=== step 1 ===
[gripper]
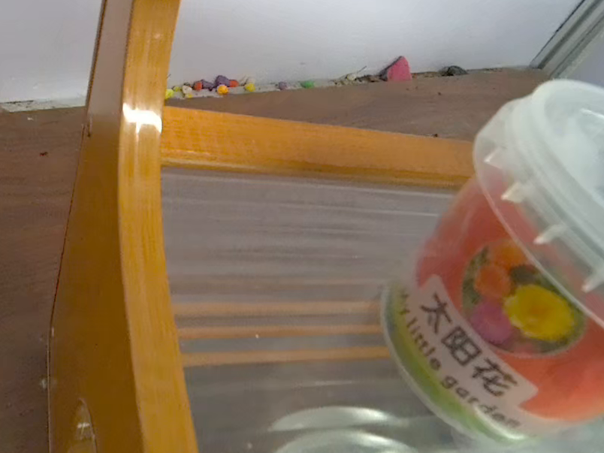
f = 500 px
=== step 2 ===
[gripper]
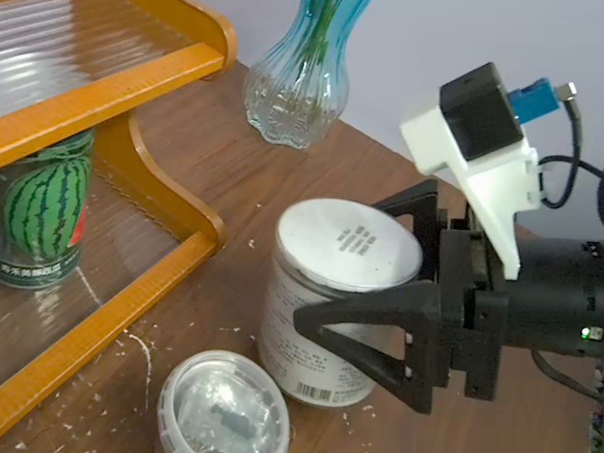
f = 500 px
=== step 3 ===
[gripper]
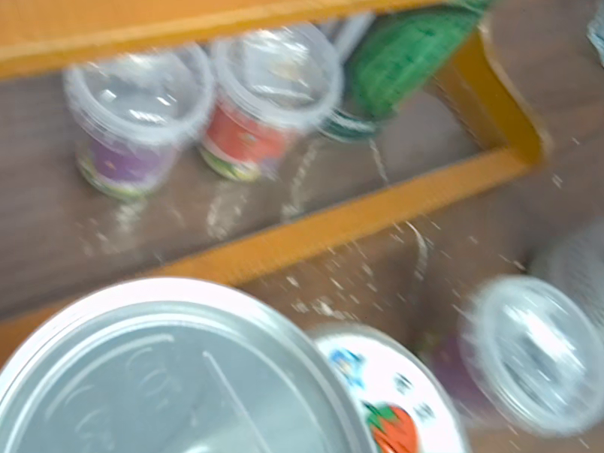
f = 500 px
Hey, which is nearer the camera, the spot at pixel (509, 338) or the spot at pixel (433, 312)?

The spot at pixel (509, 338)

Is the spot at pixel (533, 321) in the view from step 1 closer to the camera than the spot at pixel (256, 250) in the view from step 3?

Yes

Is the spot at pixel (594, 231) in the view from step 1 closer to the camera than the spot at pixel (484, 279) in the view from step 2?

Yes

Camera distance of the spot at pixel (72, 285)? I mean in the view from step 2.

339 millimeters

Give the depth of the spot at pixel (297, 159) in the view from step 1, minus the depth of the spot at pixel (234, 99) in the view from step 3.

-45 millimeters

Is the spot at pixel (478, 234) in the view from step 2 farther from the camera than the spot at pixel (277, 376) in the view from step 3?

Yes

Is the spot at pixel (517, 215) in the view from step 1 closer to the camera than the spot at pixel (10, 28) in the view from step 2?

Yes

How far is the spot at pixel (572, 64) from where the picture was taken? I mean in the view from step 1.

877 millimeters

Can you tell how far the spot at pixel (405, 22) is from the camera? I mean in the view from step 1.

623 millimeters

